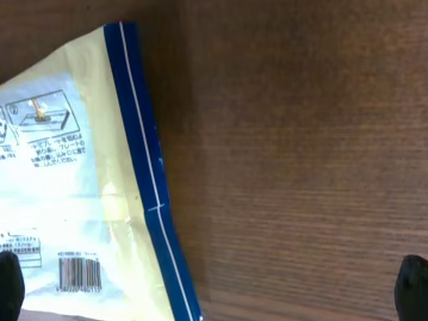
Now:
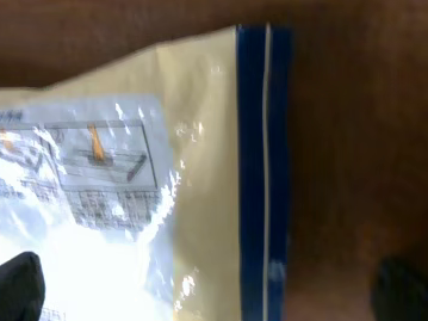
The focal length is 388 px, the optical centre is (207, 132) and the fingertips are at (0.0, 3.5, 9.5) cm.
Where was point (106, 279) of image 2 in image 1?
[59, 199]
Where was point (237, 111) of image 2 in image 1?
[111, 71]
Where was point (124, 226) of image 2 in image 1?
[65, 159]
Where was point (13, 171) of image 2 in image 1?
out of view
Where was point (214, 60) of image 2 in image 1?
[94, 45]
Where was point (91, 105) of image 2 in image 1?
[31, 85]
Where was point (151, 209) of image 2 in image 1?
[78, 143]
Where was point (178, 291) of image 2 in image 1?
[102, 191]
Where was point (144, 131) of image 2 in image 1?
[65, 95]
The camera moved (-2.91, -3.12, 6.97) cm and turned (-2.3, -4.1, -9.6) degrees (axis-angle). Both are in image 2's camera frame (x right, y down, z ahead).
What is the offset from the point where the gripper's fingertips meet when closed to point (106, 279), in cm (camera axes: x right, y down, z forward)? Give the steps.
Same point in image 1: (59, 199)
Lens distortion: small
Corrected for the turn = (59, 199) rotated by (2.3, 4.1, 9.6) degrees = (83, 159)
Parallax in y = 159 - 279 = -120 px
Pixels from centre = 159 - 132 = 27 px
Depth = (focal length * move down - pixels from centre * move ahead) / parallax = (388 * (-3.12) - 27 * 6.97) / (-120) = (-1210.56 - 188.19) / (-120) = -1398.75 / (-120) = 11.7 cm
Right of the camera = (x - centre x) * depth / focal length = (106 - 207) * 11.7 / 388 = -3.0 cm
Down from the camera = (y - centre y) * depth / focal length = (279 - 132) * 11.7 / 388 = 4.4 cm
From the fingertips = (right, down, depth) - fingertips = (-3.0, 4.4, 11.7) - (0.0, 3.5, 9.5) = (-3.0, 0.9, 2.2) cm
Between the fingers? no
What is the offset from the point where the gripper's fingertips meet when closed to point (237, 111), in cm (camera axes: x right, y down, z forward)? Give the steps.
Same point in image 1: (111, 71)
Lens distortion: small
Corrected for the turn = (111, 71) rotated by (2.3, 4.1, 9.6) degrees = (152, 43)
Parallax in x = 152 - 237 = -85 px
Pixels from centre = 152 - 207 = -55 px
Depth = (focal length * move right - pixels from centre * move ahead) / parallax = (388 * (-2.91) - (-55) * 6.97) / (-85) = (-1129.08 - (-383.35)) / (-85) = -745.73 / (-85) = 8.8 cm
Right of the camera = (x - centre x) * depth / focal length = (237 - 207) * 8.8 / 388 = 0.7 cm
Down from the camera = (y - centre y) * depth / focal length = (111 - 132) * 8.8 / 388 = -0.5 cm
From the fingertips = (right, down, depth) - fingertips = (0.7, -0.5, 8.8) - (0.0, 3.5, 9.5) = (0.7, -4.0, -0.7) cm
Between the fingers? no
